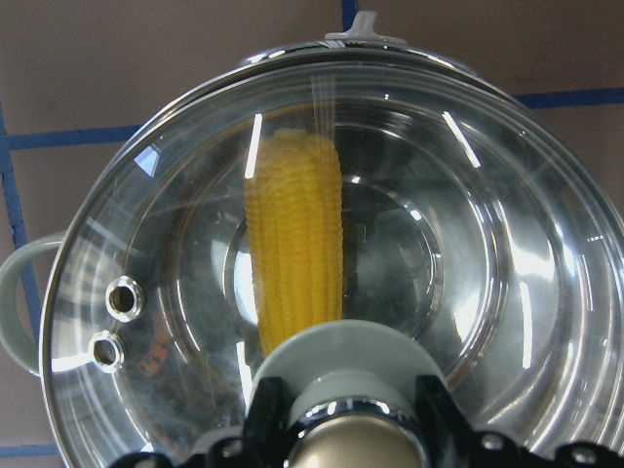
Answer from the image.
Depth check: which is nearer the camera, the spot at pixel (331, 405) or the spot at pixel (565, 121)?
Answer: the spot at pixel (331, 405)
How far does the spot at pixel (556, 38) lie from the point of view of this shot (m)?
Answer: 0.287 metres
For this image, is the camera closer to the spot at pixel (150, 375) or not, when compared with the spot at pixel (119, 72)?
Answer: yes
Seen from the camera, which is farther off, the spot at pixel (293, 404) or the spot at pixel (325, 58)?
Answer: the spot at pixel (325, 58)
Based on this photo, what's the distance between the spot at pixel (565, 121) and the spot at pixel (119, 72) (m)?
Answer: 0.296 metres
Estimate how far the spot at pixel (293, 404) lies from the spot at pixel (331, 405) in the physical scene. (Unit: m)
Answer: 0.016 metres
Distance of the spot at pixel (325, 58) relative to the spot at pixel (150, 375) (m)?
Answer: 0.168 metres
